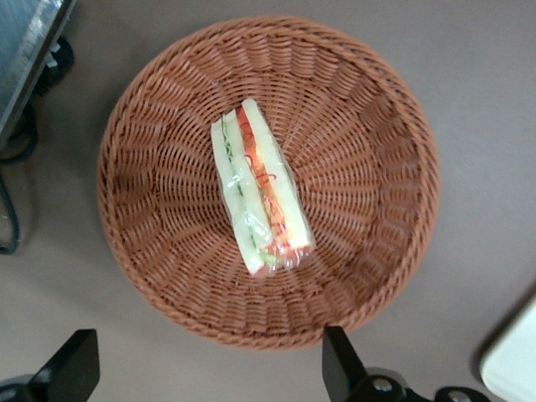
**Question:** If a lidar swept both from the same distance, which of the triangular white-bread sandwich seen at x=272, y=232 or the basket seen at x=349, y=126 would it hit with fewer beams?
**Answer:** the triangular white-bread sandwich

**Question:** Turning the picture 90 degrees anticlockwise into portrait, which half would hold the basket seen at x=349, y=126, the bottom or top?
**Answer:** top

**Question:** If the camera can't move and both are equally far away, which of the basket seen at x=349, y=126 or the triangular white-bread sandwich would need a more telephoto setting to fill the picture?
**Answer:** the triangular white-bread sandwich

